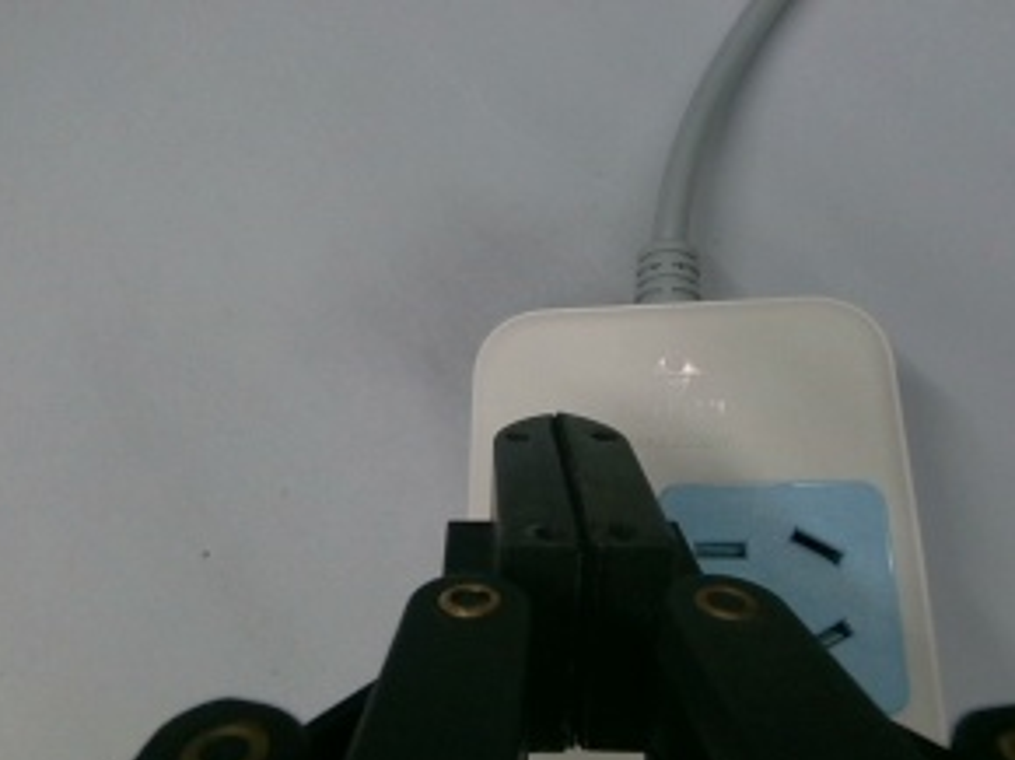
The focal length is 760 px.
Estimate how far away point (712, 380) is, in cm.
12.7
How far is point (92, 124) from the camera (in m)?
0.21
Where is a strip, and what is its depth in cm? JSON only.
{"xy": [687, 376], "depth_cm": 12.8}
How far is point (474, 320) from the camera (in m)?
0.17
